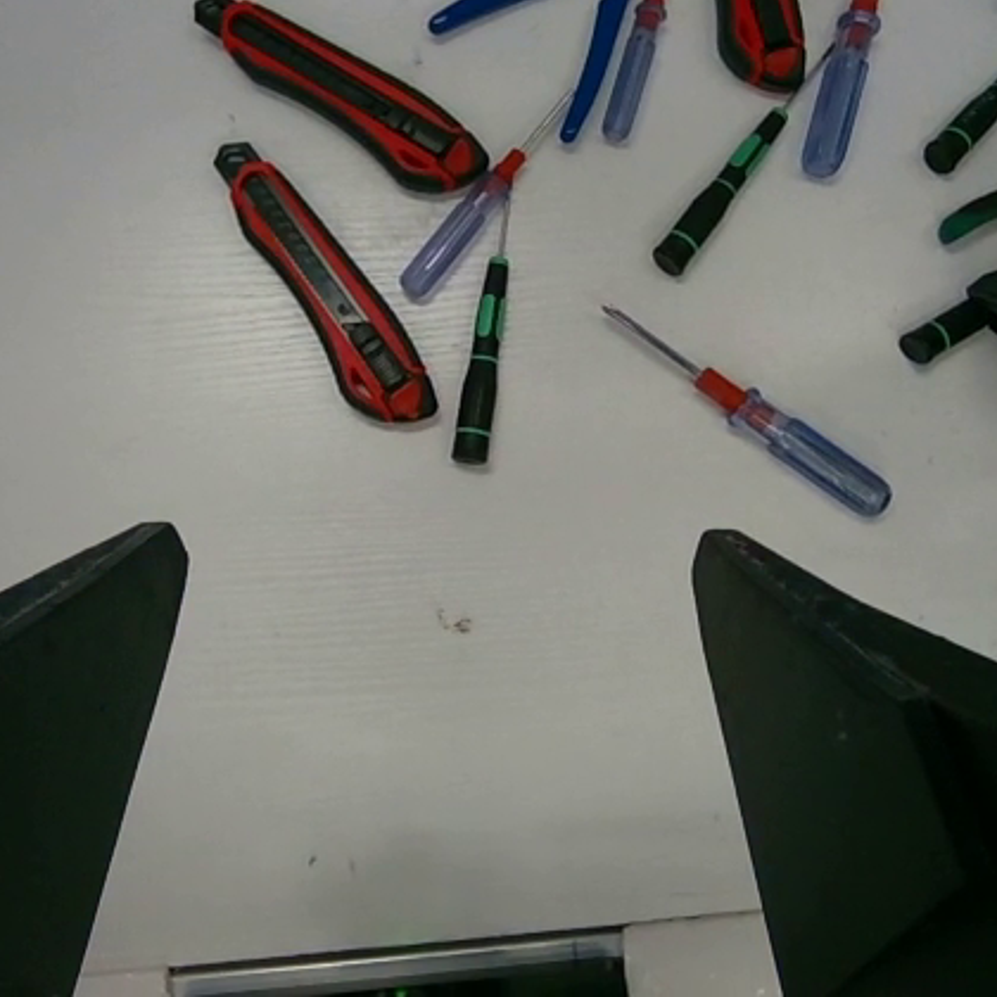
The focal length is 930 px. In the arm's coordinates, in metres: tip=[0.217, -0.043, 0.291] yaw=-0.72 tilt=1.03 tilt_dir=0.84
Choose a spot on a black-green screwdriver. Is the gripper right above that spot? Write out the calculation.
Black-green screwdriver: pixel (962, 136)
Going straight down, the gripper lands at: (443, 569)
Gap right in the picture ≈ 0.244 m
Gap up in the picture ≈ 0.204 m
Picture right, in the arm's axes = (cos(yaw), sin(yaw)) = (cos(-0.72), sin(-0.72)) = (0.752, -0.659)
Picture up, in the arm's axes = (-sin(yaw), cos(yaw)) = (0.659, 0.752)
Move = gap right × picture right + gap up × picture up = 0.244 × (0.752, -0.659) + 0.204 × (0.659, 0.752) = (0.318, -0.007) m
Goal = tip + move = (0.217, -0.043) + (0.318, -0.007) = (0.535, -0.050) m
Distance to move = √(0.318² + (-0.007)²) = 0.318 m
Lined up (within 0.02 m)? 0.318 ≥ 0.02, so no
